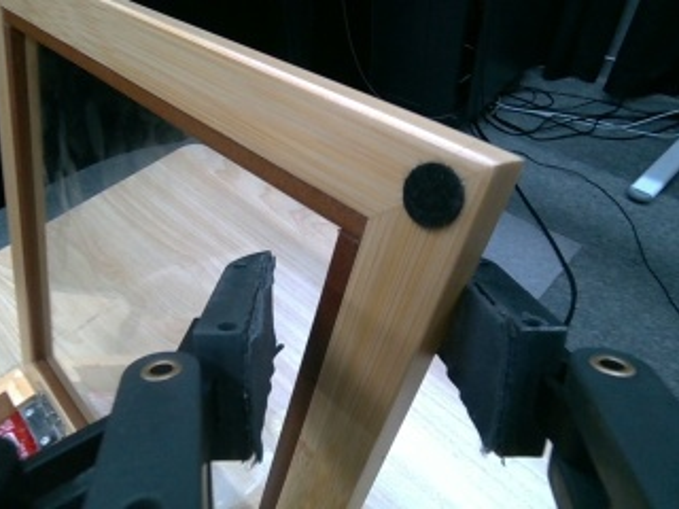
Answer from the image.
Find the depth of the spot at pixel (584,104). [inches]
67.6 inches
How far from the camera would you say the spot at pixel (312,107) is, in inches?
3.0 inches
does the spot at pixel (433,34) sit further than 110 inches away from the lens
(Y/N)
N
What is the depth separation between the spot at pixel (296,109) and the spot at pixel (22,136), the farther of the two, in inches?
4.8 inches
closer to camera: the spot at pixel (495,342) or the spot at pixel (550,295)?
The spot at pixel (495,342)
